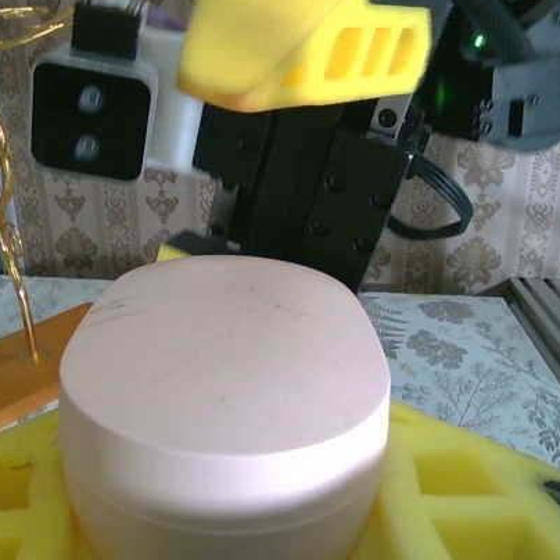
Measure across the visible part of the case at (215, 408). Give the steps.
Actual size ≈ 3.5 cm
Edges: (58, 408), (388, 408)
Size in the image = 388 - 58 = 330 px
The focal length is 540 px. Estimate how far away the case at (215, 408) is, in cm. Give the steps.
Depth = focal length × actual size / size in the image = 540 × 3.5 / 330 = 5.7 cm
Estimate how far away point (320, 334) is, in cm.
6.7
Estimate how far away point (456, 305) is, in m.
0.643
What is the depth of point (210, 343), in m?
0.064
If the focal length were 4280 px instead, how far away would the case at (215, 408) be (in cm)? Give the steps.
Depth = focal length × actual size / size in the image = 4280 × 3.5 / 330 = 45.4 cm
